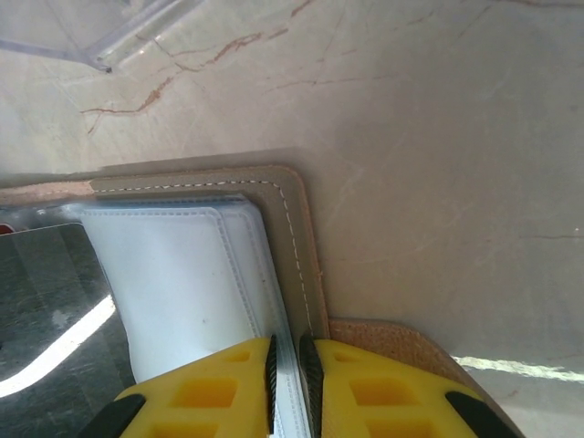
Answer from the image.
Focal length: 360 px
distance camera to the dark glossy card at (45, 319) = 109 millimetres
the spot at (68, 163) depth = 98 millimetres
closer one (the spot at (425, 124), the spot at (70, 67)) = The spot at (425, 124)
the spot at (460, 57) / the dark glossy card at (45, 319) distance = 127 millimetres
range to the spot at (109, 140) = 89 millimetres
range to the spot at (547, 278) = 67 millimetres
